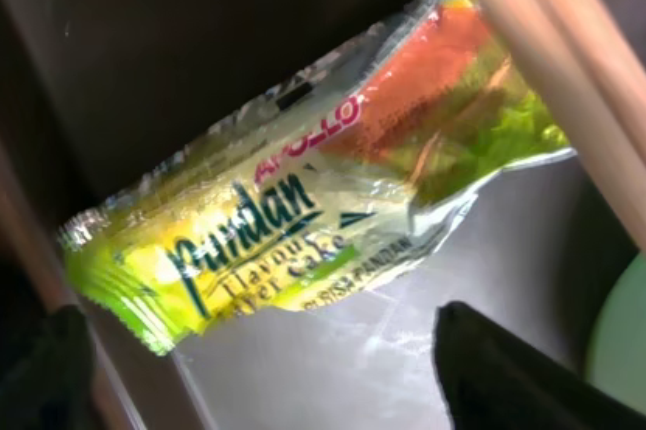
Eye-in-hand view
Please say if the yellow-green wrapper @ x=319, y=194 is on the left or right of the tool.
right
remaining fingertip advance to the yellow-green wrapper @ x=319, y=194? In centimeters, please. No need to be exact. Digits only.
4
